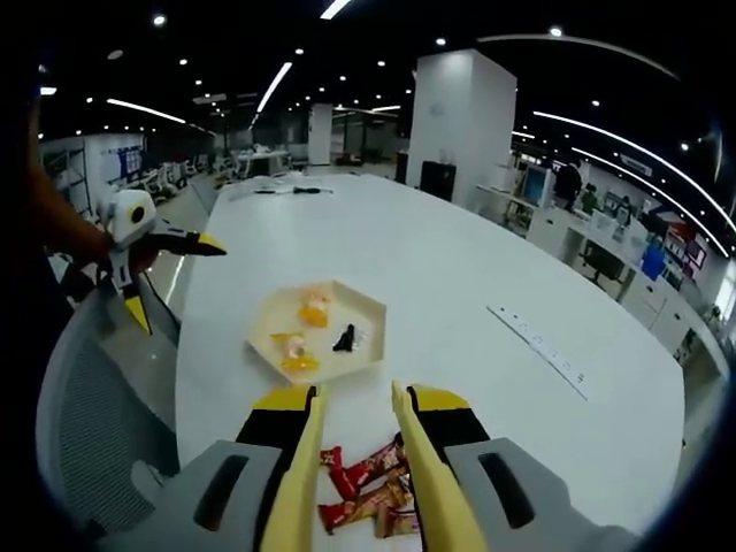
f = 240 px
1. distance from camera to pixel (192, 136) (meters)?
4.176 meters
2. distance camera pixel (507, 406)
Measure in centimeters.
26.9 centimeters
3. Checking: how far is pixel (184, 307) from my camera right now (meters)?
0.386 meters
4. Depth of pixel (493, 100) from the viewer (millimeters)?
2052 millimeters
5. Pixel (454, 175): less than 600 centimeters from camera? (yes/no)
yes
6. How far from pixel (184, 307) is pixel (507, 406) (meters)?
0.585 meters
